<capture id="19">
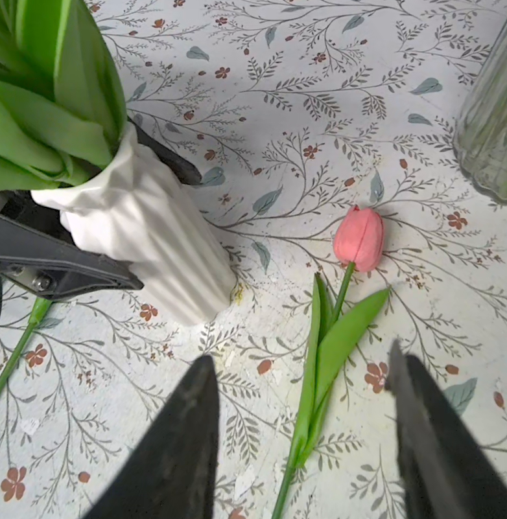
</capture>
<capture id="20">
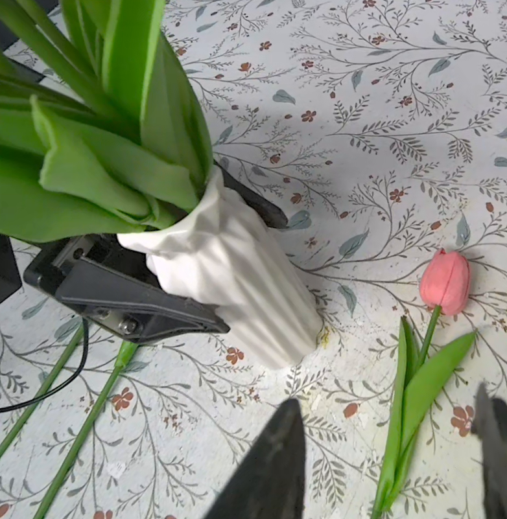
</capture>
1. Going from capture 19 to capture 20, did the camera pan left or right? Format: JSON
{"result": "left"}
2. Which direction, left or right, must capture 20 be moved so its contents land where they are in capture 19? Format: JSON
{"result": "left"}
